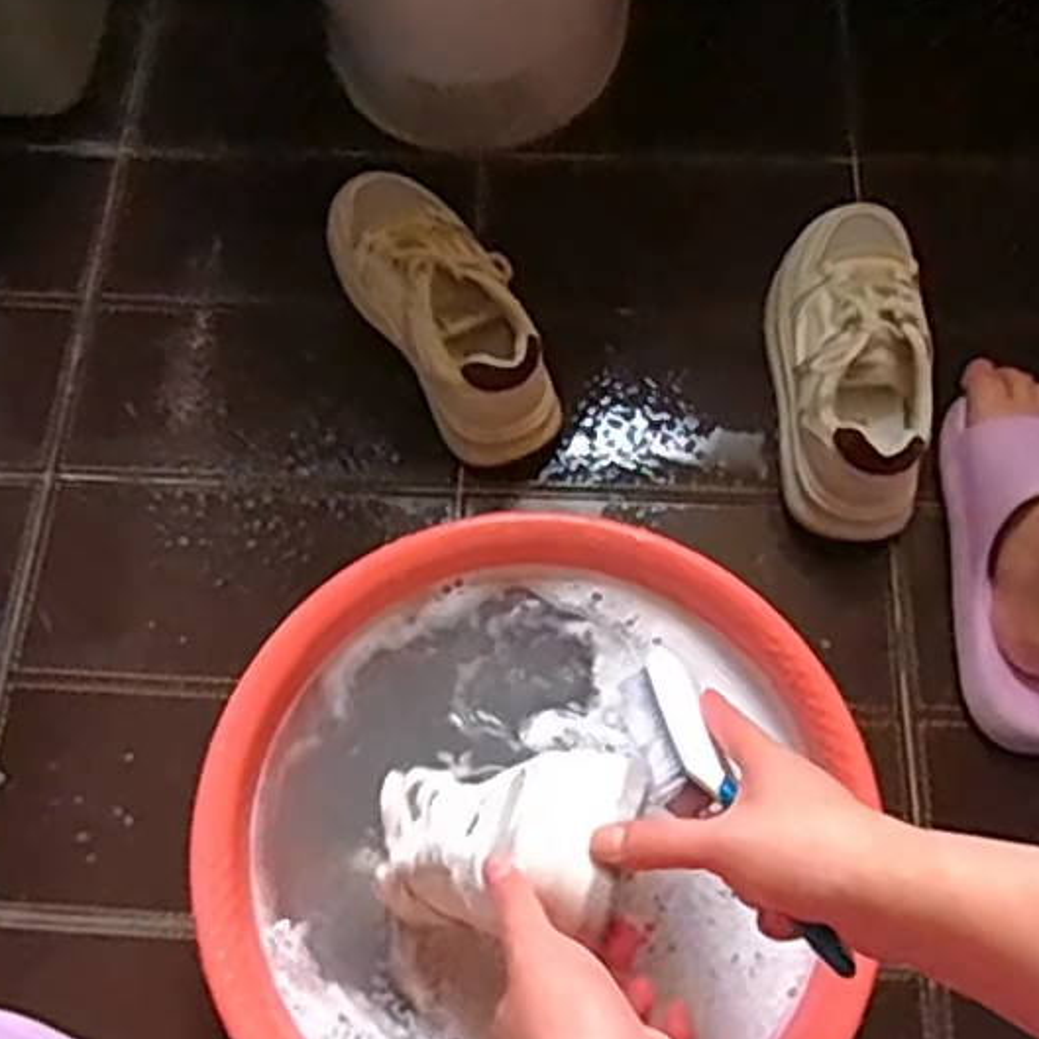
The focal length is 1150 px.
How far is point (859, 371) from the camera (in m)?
0.743
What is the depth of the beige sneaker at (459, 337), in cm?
81.6
